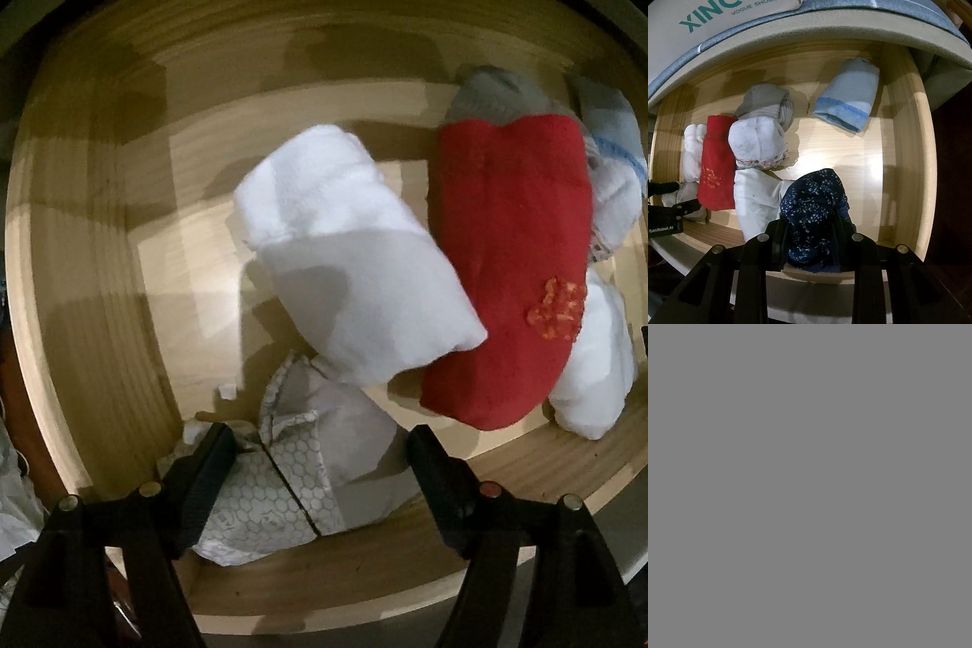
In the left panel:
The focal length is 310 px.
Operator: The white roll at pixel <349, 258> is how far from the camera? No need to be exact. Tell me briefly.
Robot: About 9 cm.
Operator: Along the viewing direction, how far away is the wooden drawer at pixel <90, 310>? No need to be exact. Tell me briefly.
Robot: Approximately 8 cm.
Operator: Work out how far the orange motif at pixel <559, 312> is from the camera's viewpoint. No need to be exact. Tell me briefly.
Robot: The camera is 8 cm from the orange motif at pixel <559, 312>.
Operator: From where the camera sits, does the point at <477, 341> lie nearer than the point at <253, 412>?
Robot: Yes
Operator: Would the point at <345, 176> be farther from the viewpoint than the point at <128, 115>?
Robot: No
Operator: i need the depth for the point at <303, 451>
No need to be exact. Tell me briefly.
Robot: The depth is 10 cm.
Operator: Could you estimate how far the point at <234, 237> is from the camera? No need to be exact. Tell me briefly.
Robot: The depth is 13 cm.
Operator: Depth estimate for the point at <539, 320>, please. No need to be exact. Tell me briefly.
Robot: About 9 cm.
